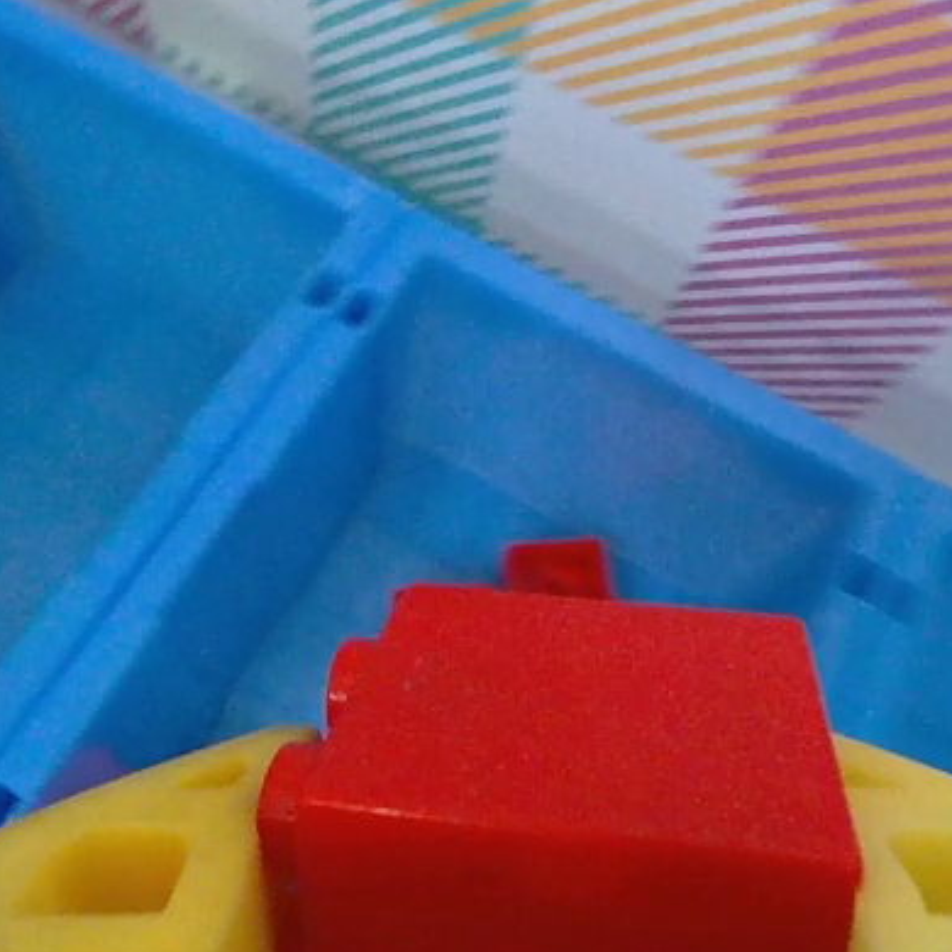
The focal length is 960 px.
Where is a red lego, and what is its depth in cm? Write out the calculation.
Pixel: (562, 801)
Endpoints: (262, 794), (843, 794)
Apparent size = 843 − 262 = 581 px
Actual size ≈ 4.2 cm
Distance from the camera = focal length × actual size / apparent size = 960 × 4.2 / 581 = 6.9 cm
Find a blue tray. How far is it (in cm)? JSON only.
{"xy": [403, 406], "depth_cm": 32.3}
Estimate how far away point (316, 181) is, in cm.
25.4
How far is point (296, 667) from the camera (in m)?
0.305
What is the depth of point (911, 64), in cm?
26.5
